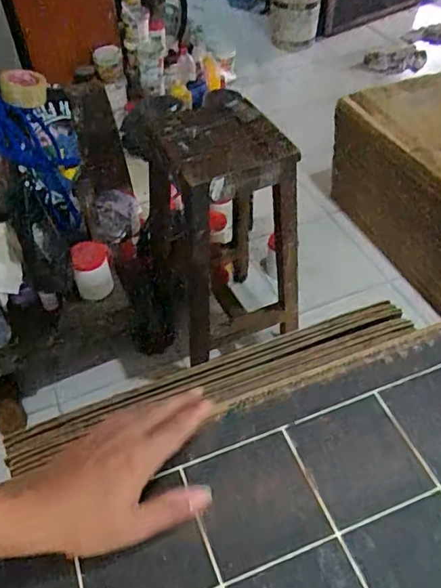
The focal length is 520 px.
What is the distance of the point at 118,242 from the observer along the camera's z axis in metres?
1.817

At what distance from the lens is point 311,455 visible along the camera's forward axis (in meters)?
0.468

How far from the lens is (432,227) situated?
5.867ft

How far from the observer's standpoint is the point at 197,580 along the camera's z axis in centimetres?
40.6

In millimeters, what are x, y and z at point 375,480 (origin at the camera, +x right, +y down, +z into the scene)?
(131, 158, 450)

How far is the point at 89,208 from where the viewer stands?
1468 millimetres

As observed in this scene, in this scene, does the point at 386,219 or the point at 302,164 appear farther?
the point at 302,164

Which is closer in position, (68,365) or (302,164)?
(68,365)

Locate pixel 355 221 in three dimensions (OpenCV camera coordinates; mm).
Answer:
(524, -284, 2032)

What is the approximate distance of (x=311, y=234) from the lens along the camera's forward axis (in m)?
2.115

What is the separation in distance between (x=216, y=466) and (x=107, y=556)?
4.47 inches

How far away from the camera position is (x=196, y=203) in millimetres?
1197

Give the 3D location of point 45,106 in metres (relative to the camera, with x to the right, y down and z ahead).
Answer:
(-0.400, -0.431, 1.187)

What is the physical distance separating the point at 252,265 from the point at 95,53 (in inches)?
45.09

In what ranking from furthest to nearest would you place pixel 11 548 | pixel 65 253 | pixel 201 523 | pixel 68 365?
1. pixel 68 365
2. pixel 65 253
3. pixel 201 523
4. pixel 11 548

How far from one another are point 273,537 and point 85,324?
1236 millimetres

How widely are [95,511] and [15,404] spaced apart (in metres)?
1.300

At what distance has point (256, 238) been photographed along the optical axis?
2.022 meters

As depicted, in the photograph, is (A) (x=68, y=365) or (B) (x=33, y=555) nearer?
(B) (x=33, y=555)

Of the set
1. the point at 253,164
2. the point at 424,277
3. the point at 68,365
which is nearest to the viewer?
the point at 253,164

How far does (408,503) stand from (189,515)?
180 millimetres

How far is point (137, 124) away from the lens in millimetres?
2449

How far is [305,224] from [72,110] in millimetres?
1151
